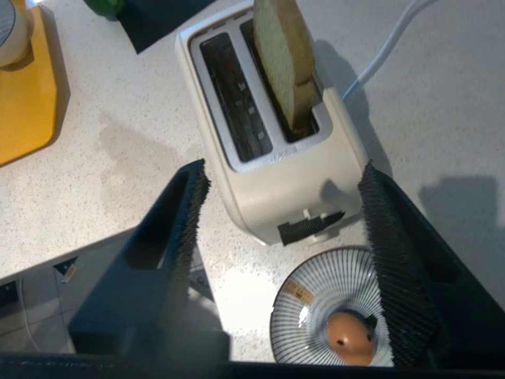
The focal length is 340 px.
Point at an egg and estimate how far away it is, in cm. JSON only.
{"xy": [349, 336], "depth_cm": 35.4}
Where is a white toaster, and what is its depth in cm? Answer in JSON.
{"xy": [285, 175], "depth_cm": 28.0}
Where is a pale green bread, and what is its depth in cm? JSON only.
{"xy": [283, 46], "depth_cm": 24.5}
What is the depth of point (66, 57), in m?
0.562
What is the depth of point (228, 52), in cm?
31.8
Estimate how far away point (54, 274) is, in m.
1.438
